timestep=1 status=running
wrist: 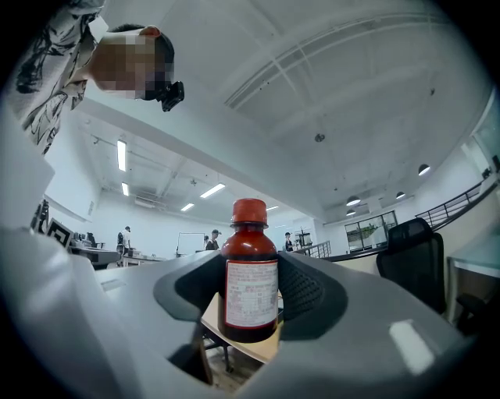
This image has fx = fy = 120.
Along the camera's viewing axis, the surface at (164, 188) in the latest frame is 4.3 m out.
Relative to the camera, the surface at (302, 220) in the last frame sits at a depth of 5.5 m.
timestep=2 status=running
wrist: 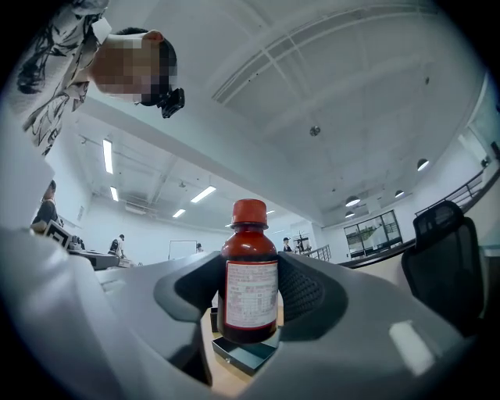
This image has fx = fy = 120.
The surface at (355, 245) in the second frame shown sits 5.2 m from the camera.
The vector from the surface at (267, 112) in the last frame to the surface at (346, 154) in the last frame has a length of 3.0 m.
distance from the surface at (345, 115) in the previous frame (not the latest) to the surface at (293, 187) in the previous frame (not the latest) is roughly 2.3 m
